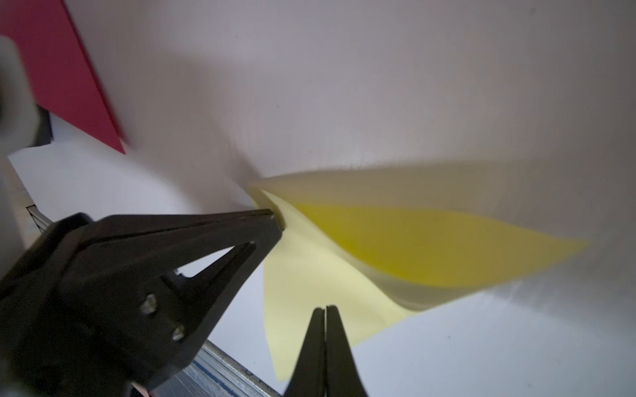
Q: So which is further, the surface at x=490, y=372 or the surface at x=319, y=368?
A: Depth comparison of the surface at x=490, y=372 and the surface at x=319, y=368: the farther is the surface at x=490, y=372.
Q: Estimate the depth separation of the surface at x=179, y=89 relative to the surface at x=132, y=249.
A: The additional distance from the camera to the surface at x=179, y=89, beyond the surface at x=132, y=249, is 3.2 centimetres.
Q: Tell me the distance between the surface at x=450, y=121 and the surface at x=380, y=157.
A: A straight line from the surface at x=450, y=121 to the surface at x=380, y=157 would be 2.6 centimetres long.
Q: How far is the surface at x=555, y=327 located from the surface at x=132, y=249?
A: A straight line from the surface at x=555, y=327 to the surface at x=132, y=249 would be 16.8 centimetres long.
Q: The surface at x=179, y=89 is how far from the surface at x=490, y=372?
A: A straight line from the surface at x=490, y=372 to the surface at x=179, y=89 would be 20.7 centimetres long.
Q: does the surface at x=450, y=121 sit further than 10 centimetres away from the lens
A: No
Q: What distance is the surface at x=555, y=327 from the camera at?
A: The distance between the lens and the surface at x=555, y=327 is 8.6 centimetres.
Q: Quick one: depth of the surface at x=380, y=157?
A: In camera coordinates, the surface at x=380, y=157 has a depth of 8.8 centimetres.
